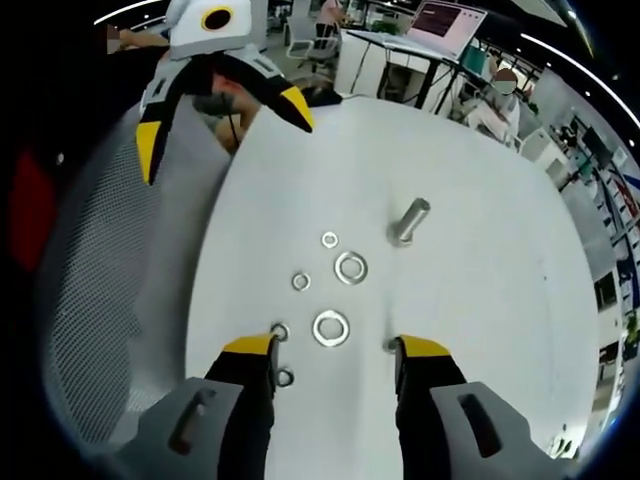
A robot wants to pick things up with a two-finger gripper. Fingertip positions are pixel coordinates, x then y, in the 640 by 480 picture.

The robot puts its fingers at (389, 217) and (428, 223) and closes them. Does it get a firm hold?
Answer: Yes

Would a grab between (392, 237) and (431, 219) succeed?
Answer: Yes

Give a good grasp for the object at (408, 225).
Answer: [[396, 199], [424, 247]]

